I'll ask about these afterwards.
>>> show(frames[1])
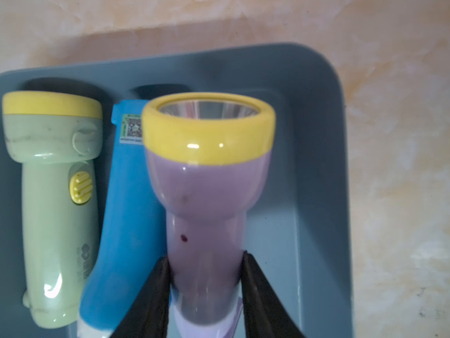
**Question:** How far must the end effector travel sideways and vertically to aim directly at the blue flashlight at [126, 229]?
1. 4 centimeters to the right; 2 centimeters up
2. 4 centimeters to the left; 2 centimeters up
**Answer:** 2

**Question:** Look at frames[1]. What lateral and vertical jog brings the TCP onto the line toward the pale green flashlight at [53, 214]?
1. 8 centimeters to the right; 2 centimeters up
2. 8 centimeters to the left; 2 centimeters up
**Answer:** 2

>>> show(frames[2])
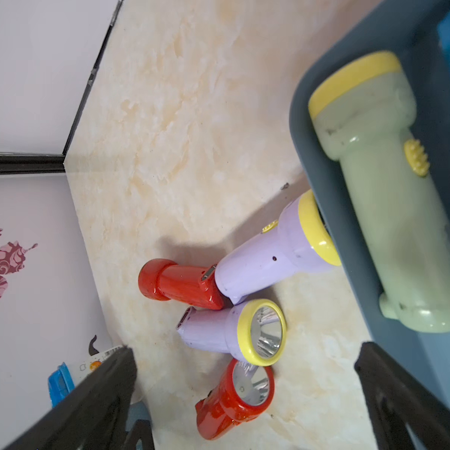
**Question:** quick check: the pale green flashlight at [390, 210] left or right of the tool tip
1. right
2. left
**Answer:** 1

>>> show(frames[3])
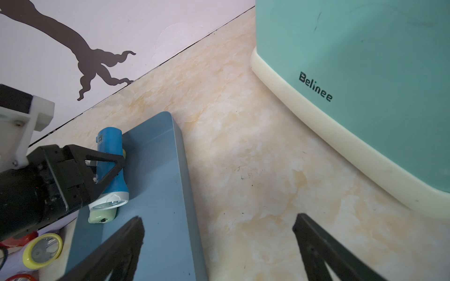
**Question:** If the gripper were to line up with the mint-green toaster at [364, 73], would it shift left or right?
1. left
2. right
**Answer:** 2

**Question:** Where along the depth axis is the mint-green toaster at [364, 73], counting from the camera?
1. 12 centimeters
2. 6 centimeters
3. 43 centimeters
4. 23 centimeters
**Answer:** 1

